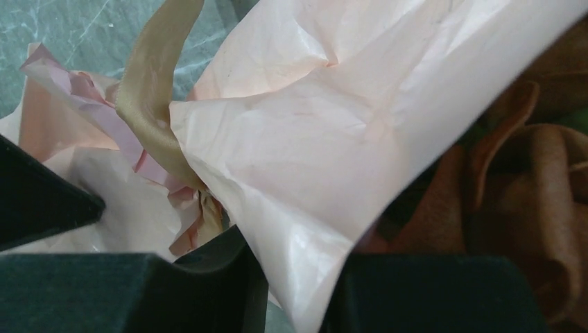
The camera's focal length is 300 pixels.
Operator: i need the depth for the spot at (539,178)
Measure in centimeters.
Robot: 8.5 centimeters
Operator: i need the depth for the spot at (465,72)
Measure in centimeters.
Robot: 6.7 centimeters
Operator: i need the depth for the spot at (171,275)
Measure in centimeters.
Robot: 3.6 centimeters
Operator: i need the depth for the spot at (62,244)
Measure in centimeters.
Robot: 18.2 centimeters
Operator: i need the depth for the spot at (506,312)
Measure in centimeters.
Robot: 2.9 centimeters
